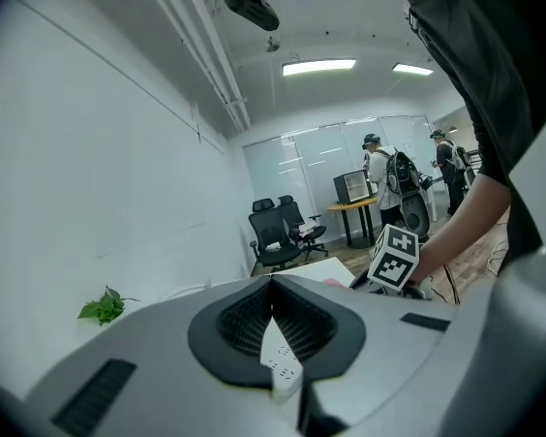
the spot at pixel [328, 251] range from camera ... 2.54 m
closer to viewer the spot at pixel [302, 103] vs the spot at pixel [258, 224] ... The spot at pixel [258, 224]
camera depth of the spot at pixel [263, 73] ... 1.93 m
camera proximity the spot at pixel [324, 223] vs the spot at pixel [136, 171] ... The spot at pixel [136, 171]
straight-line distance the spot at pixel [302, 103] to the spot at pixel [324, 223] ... 2.62 m
